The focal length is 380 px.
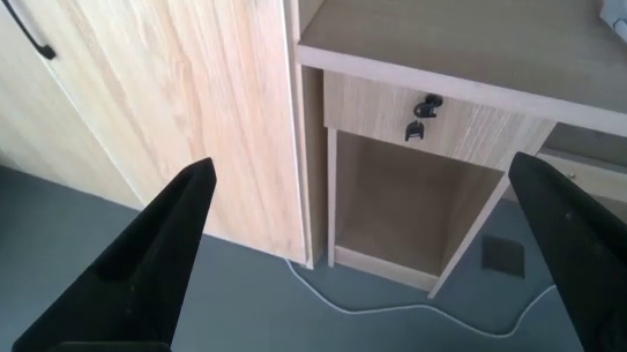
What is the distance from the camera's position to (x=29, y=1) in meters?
0.537

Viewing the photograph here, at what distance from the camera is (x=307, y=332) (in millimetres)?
930

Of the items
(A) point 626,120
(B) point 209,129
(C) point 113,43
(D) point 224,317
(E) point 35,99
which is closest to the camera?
(A) point 626,120

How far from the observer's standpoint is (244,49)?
18.71 inches

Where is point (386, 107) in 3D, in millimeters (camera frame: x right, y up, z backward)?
(95, 88, -495)

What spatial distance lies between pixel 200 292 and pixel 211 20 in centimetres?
75.2

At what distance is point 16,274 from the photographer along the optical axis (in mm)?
1076

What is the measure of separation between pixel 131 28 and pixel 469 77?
432mm

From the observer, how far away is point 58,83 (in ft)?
2.214

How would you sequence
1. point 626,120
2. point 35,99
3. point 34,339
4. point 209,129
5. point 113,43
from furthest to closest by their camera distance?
point 35,99, point 209,129, point 113,43, point 626,120, point 34,339

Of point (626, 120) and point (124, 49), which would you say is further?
point (124, 49)

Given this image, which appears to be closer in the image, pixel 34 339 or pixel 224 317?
pixel 34 339

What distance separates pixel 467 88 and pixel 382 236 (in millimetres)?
574

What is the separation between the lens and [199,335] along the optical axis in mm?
931

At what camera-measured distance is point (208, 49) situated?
0.494 m

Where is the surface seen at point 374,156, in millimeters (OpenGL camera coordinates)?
(173, 54, -1071)

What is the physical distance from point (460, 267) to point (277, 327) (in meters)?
0.517

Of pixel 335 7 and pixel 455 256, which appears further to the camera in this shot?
pixel 455 256

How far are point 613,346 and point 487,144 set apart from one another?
0.450m

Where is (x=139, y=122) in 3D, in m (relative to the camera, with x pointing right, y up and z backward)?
(-0.310, 0.094, -0.684)

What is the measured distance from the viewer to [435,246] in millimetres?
915

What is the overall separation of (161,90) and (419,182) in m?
0.697

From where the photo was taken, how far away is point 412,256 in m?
0.905
